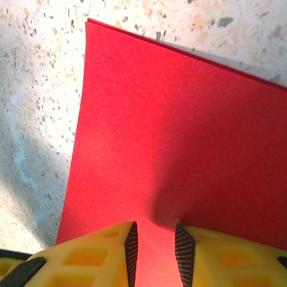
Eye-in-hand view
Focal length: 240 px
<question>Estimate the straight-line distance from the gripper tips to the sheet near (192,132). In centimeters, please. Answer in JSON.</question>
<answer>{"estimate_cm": 4.4}</answer>
